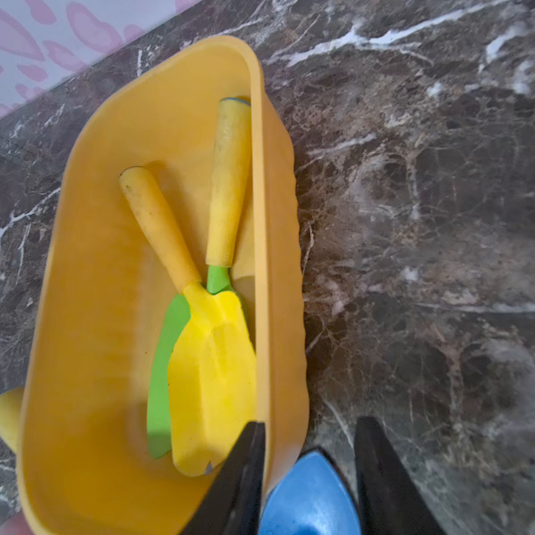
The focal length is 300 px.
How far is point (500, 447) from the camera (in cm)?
13.1
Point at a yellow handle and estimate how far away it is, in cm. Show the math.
Location: (139, 185)
Opposite edges: (129, 168), (190, 282)
Size in the image = sqrt((190 - 129)^2 + (282 - 168)^2) = 129 px
True size: about 9.3 cm
Distance from the camera = focal length * true size / size in the image = 300 * 9.3 / 129 = 21.6 cm
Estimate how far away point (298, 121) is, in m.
0.220
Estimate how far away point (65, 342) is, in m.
0.192
